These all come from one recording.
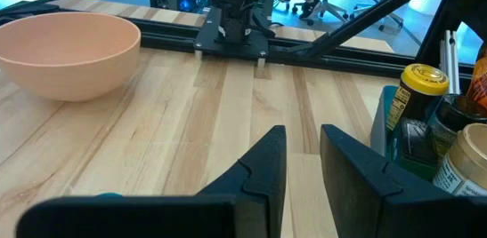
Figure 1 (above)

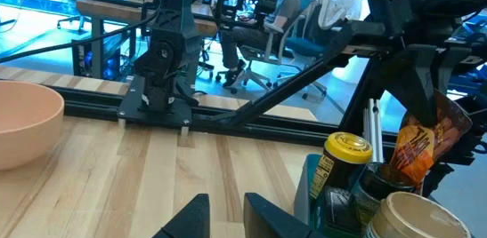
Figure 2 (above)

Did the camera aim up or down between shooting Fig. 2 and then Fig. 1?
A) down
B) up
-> A
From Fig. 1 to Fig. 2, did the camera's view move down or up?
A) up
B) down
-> A
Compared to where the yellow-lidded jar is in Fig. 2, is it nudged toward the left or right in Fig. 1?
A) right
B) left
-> A
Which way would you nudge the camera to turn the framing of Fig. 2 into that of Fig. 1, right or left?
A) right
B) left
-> B
